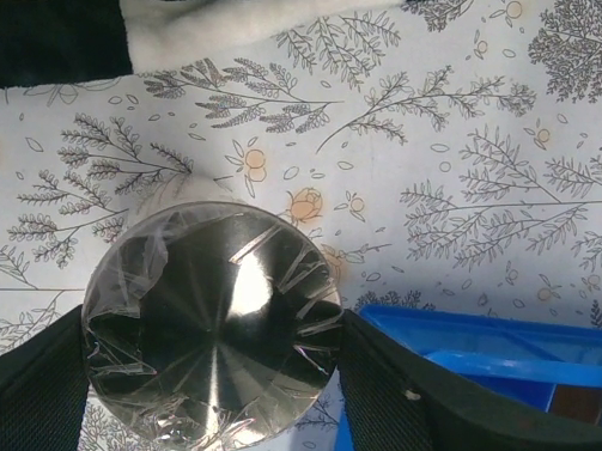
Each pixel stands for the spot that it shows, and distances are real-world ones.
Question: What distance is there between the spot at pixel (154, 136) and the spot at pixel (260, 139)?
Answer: About 5.6 centimetres.

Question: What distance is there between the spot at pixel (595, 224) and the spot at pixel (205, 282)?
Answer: About 29.7 centimetres.

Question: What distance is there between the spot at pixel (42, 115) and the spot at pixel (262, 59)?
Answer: About 11.6 centimetres.

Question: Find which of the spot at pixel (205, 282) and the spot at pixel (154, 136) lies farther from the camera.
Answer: The spot at pixel (154, 136).

